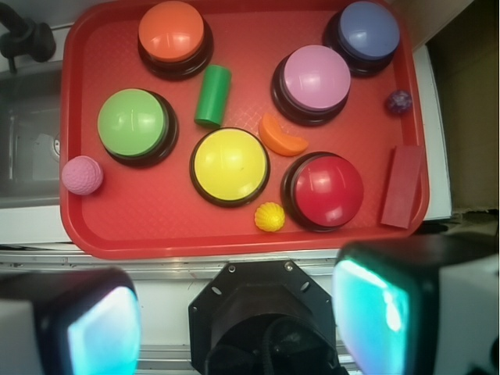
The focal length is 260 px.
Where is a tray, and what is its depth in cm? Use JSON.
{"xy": [155, 235], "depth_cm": 28.4}
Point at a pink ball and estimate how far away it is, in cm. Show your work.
Position in the image: (81, 175)
Opposite edges: (66, 189), (98, 162)
Span in pixels = √((98 − 66)² + (189 − 162)²) = 42 px
True span ≈ 4.3 cm
Distance = focal length × true span ÷ span in pixels = 260 × 4.3 ÷ 42 = 26.6 cm
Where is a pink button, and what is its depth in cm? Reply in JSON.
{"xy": [316, 76], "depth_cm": 25.8}
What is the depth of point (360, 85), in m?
0.291
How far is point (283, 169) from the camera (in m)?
0.283
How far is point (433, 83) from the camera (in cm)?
29.5
